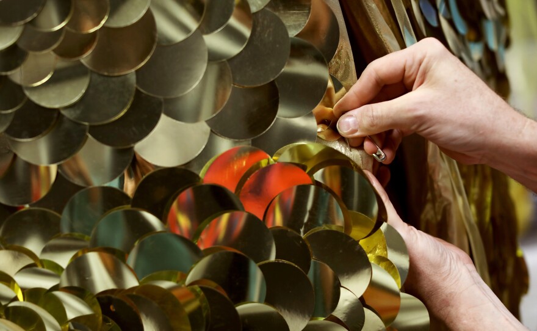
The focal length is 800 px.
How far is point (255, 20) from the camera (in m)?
0.603
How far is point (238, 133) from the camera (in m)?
0.609
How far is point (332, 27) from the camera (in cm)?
63.6
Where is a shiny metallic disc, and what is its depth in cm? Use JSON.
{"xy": [306, 209], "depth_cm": 60.9}
